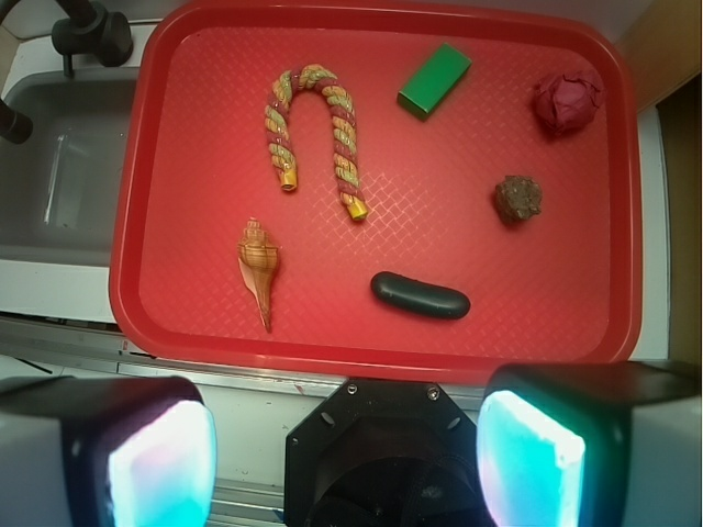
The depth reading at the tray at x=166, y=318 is 27.9 cm.
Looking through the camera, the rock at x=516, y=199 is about 25.9 cm away.
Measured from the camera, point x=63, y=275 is 29.9 cm away.
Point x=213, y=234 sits 28.3 cm from the camera.
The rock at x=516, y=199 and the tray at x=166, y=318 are 27.9 cm apart.
